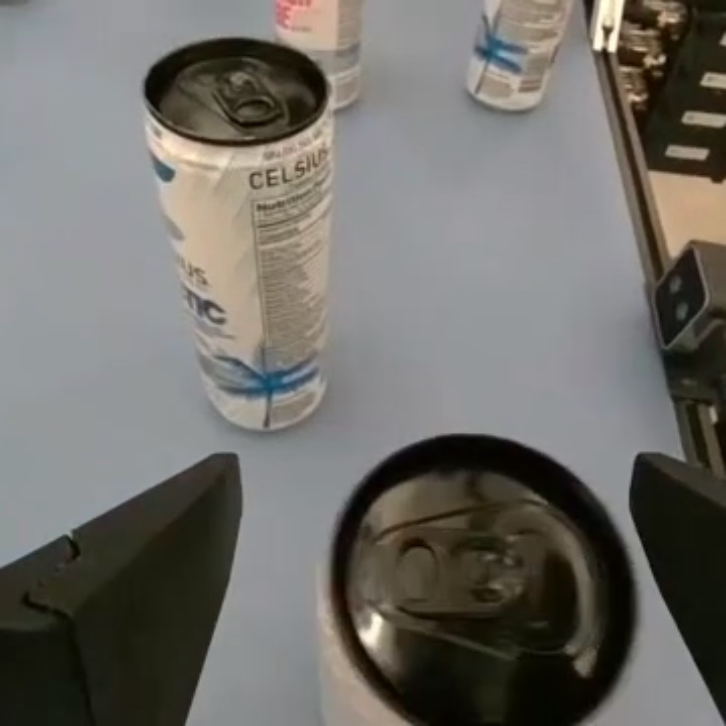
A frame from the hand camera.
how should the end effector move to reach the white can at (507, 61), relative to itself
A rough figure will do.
8 centimeters to the right / 10 centimeters up / 40 centimeters forward
